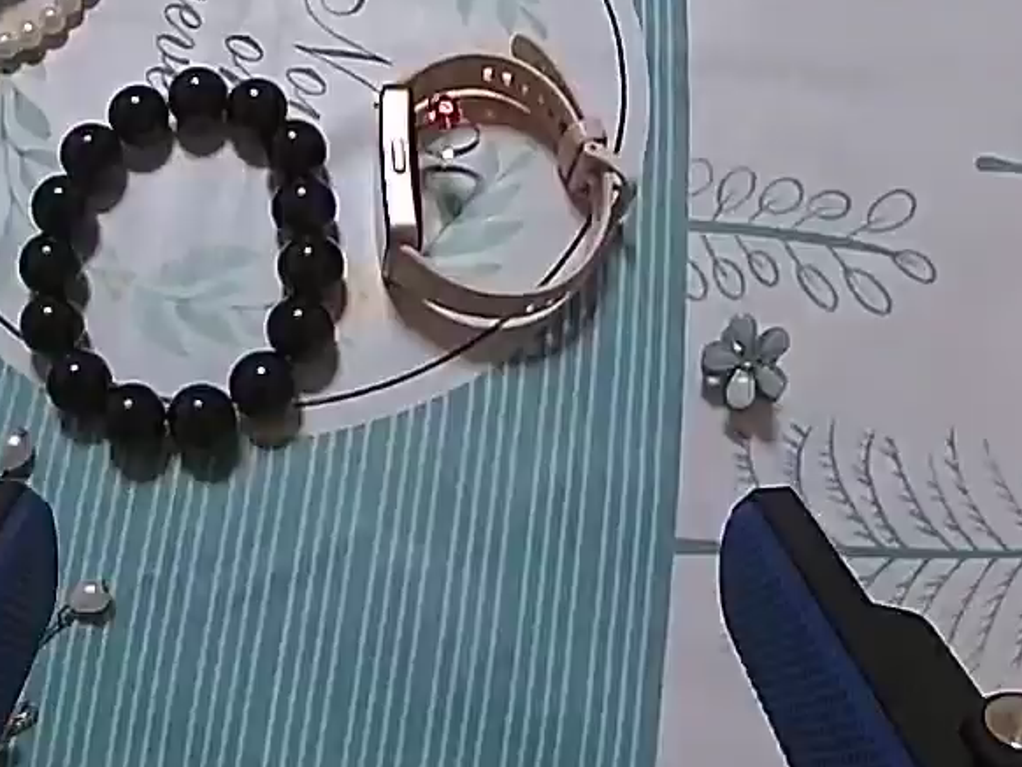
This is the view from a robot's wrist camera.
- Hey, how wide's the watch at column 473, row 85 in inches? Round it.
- ~2 inches
